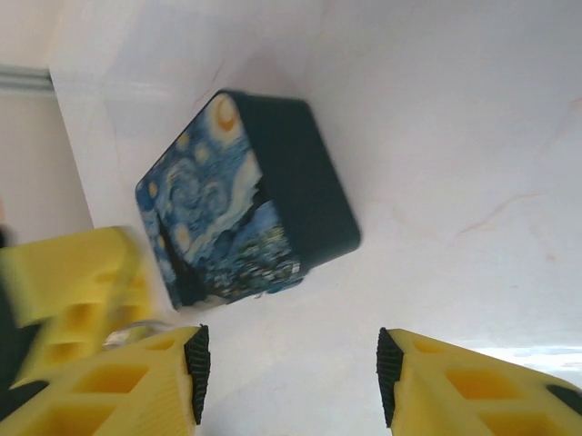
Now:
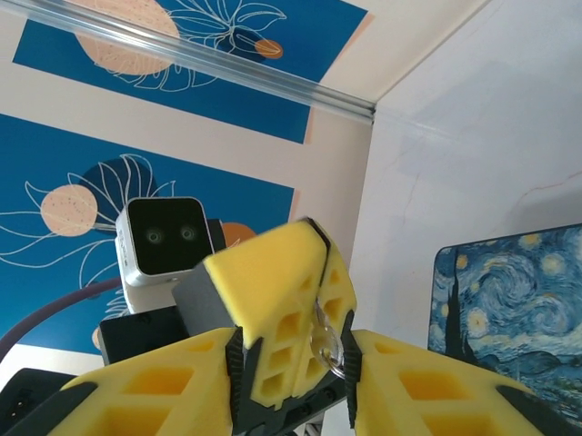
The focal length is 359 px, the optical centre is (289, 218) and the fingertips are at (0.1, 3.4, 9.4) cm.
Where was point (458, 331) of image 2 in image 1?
[175, 254]
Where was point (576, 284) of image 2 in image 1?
[219, 161]
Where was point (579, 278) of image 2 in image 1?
[218, 155]
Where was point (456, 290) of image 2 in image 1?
[160, 217]
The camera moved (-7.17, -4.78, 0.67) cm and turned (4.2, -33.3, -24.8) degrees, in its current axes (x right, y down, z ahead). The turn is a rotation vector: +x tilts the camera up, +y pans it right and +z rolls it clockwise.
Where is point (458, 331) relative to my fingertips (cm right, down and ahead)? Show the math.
Match in image 1: (175, 254)
Lens distortion: small
Without the rotation = (175, 254) rotated by (-4.2, 33.3, 24.8) degrees = (373, 274)
Parallax in x = 373 - 458 = -85 px
Pixels from centre = 373 - 289 = 84 px
Depth = (focal length · move right - pixels from centre · move ahead) / parallax = (359 · (-7.17) - 84 · 0.67) / (-85) = (-2574.03 - 56.28) / (-85) = -2630.31 / (-85) = 30.9 cm
Right of the camera ≈ 14.8 cm
Down from the camera ≈ 9.9 cm
From the fingertips = (right, down, depth) - fingertips = (14.8, 9.9, 30.9) - (0.1, 3.4, 9.4) = (14.7, 6.5, 21.5) cm
Between the fingers? no
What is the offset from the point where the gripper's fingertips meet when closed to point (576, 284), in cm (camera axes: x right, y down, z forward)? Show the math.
Match in image 1: (219, 161)
Lens distortion: small
Without the rotation = (219, 161) rotated by (-4.2, 33.3, 24.8) degrees = (457, 206)
Parallax in x = 457 - 576 = -119 px
Pixels from centre = 457 - 289 = 168 px
Depth = (focal length · move right - pixels from centre · move ahead) / parallax = (359 · (-7.17) - 168 · 0.67) / (-119) = (-2574.03 - 112.56) / (-119) = -2686.59 / (-119) = 22.6 cm
Right of the camera ≈ 18.4 cm
Down from the camera ≈ 4.2 cm
From the fingertips = (right, down, depth) - fingertips = (18.4, 4.2, 22.6) - (0.1, 3.4, 9.4) = (18.3, 0.8, 13.2) cm
Between the fingers? no
